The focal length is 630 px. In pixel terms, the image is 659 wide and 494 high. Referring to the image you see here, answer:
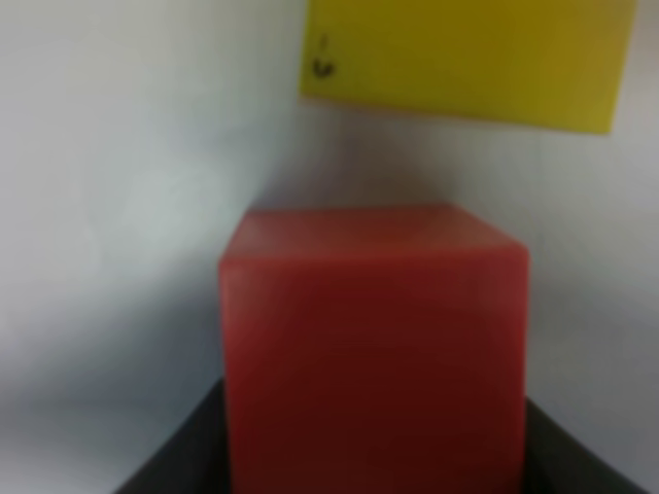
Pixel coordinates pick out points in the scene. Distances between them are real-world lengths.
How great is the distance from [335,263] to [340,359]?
0.014 m

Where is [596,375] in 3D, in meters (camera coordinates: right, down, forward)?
(0.050, 0.024, 0.121)

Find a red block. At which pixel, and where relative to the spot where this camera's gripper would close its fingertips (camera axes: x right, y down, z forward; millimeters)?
(376, 351), offset (4, -15, -32)

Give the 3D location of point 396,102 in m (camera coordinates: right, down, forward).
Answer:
(0.008, -0.017, 0.074)

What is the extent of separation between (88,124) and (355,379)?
0.062m

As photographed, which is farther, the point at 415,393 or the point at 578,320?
the point at 578,320

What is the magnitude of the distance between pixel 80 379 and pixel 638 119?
110mm

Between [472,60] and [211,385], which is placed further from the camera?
[211,385]

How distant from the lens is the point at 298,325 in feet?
0.284

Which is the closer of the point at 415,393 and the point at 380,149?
the point at 415,393

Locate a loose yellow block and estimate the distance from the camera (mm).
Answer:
(469,62), 73 mm

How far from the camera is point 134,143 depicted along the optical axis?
0.107m

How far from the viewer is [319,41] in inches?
2.86

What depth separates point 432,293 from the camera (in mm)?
87

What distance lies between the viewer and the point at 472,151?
11.1cm

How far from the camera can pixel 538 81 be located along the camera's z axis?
0.242 ft

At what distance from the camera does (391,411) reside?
9.0cm

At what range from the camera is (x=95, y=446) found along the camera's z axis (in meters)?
0.092

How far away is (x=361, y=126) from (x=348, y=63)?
0.037 m
